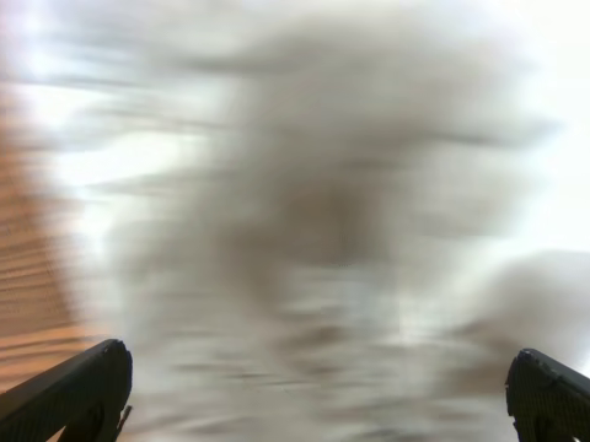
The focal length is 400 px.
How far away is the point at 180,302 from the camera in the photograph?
17.3cm

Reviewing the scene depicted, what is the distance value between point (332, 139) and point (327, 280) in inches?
2.17

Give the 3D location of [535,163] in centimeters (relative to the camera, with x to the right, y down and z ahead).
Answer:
(8.6, -2.0, 13.6)

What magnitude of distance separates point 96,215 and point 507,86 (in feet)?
0.553

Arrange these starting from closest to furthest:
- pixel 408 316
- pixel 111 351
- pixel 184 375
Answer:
pixel 111 351 < pixel 408 316 < pixel 184 375

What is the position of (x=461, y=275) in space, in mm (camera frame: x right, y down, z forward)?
(64, 21, 148)

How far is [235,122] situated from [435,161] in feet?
0.253

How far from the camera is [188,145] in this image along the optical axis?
16.1 cm

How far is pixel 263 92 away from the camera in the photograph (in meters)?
0.152

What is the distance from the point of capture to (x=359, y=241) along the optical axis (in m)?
0.154

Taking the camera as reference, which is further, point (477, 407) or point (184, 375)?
point (184, 375)

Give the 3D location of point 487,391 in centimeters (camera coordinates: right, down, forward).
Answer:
(7.7, 6.8, 15.3)

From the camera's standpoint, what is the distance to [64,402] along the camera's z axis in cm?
7.5

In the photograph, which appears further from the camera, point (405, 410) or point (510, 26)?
point (405, 410)

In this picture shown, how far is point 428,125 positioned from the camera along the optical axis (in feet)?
0.465

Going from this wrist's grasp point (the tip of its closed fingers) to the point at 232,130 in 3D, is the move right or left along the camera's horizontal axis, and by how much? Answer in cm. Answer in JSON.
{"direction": "left", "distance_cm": 2.9}

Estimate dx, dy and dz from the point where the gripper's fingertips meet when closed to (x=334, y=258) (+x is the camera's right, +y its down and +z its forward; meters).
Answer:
(0.010, -0.019, 0.062)

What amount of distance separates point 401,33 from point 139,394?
186mm

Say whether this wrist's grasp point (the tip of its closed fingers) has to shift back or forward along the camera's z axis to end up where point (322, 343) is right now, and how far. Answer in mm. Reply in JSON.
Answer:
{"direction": "forward", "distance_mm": 68}

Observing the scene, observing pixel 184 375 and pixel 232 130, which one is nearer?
pixel 232 130

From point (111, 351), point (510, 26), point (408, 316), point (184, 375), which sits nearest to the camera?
point (111, 351)

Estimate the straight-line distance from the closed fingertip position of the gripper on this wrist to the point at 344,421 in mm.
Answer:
90

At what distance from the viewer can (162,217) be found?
0.551 ft

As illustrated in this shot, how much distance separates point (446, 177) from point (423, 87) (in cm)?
3.3

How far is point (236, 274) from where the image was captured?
0.166 m

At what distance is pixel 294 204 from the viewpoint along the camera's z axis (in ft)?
0.513

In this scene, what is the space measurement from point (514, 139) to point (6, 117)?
7.99 inches
